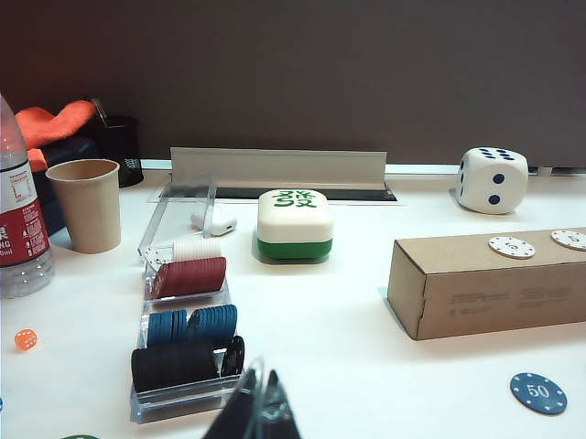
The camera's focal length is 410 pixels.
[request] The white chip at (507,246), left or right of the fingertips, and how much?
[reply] Right: 7.7 inches
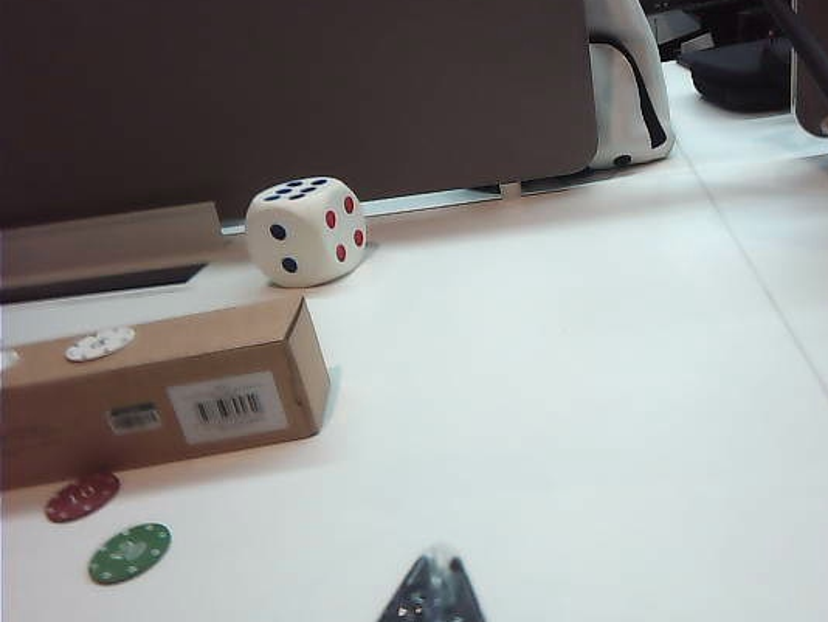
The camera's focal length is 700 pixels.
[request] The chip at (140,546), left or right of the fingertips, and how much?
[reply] Left: 7.1 inches
